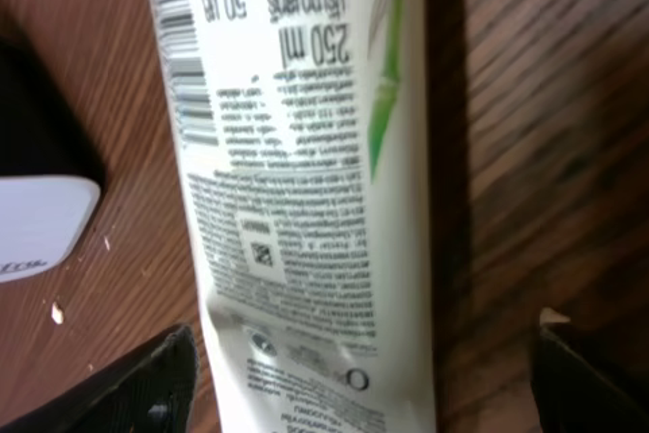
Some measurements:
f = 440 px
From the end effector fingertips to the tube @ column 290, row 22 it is 6.7 centimetres.
